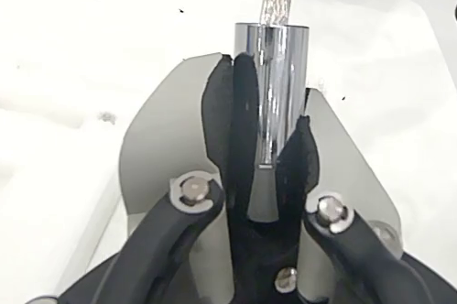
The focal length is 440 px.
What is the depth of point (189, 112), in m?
0.092
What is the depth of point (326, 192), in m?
0.088
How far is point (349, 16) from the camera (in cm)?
62.1
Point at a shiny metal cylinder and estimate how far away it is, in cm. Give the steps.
Position in the image: (277, 49)
Edge pixels: (266, 221), (272, 26)
Apparent span = sqrt((272 - 266)^2 + (221 - 26)^2) = 195 px
Physical span: about 4.6 cm
Distance = focal length * physical span / apparent span = 440 * 4.6 / 195 = 10.4 cm
